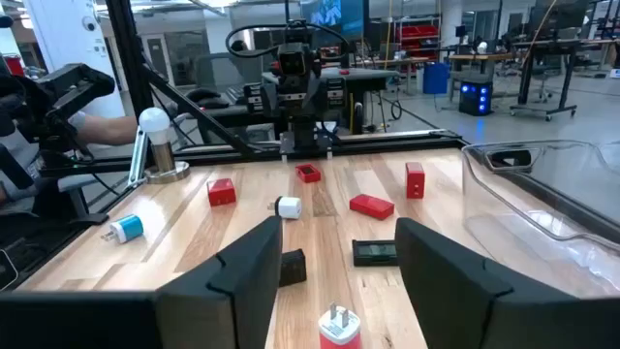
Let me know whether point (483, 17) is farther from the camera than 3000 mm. Yep
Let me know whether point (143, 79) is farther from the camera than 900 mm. Nope
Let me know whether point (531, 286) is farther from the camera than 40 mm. Yep
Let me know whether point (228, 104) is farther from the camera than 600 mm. Yep
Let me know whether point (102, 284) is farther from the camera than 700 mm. Nope
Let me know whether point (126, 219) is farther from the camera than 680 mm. Nope
